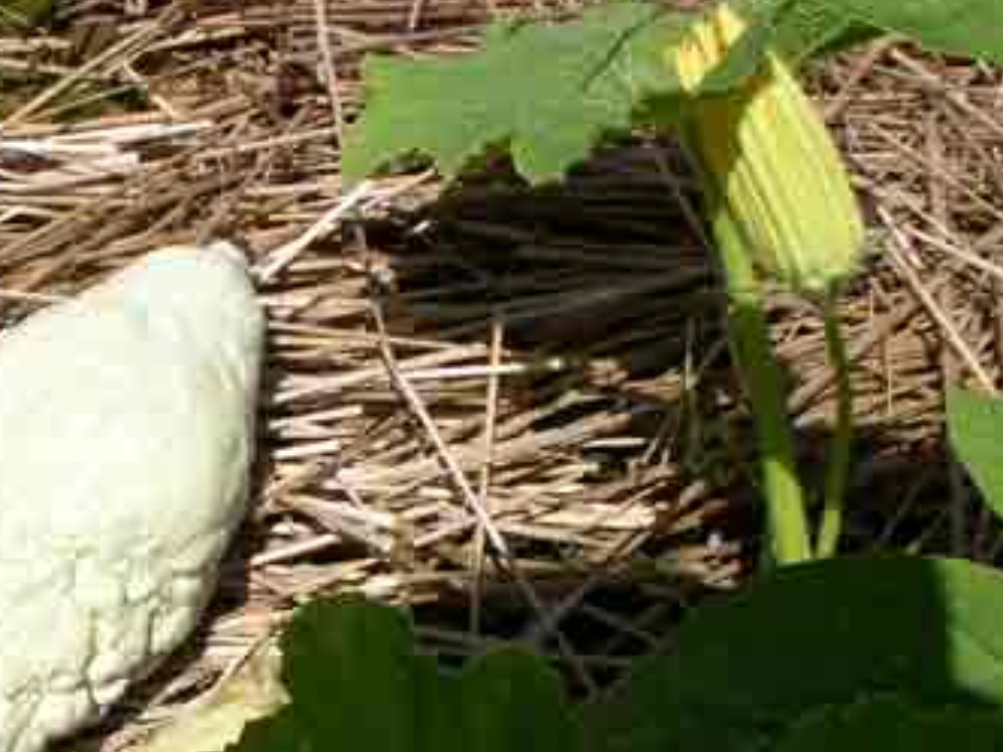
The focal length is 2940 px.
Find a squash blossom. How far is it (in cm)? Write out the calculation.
Location: (771, 164)
Opposite edges: (699, 22), (832, 285)
Size in the image = √((832 − 699)² + (285 − 22)²) = 295 px
True size ≈ 7.8 cm
Depth = focal length × true size ÷ size in the image = 2940 × 7.8 ÷ 295 = 77.7 cm
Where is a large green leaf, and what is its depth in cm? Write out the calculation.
Location: (569, 83)
Opposite edges: (345, 143), (853, 22)
Size in the image = √((853 − 345)² + (143 − 22)²) = 522 px
True size ≈ 14.3 cm
Depth = focal length × true size ÷ size in the image = 2940 × 14.3 ÷ 522 = 80.5 cm
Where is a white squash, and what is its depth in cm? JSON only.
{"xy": [7, 566], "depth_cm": 85.8}
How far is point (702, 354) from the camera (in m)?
0.926
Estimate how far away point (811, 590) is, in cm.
70.9
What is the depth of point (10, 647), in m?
0.855
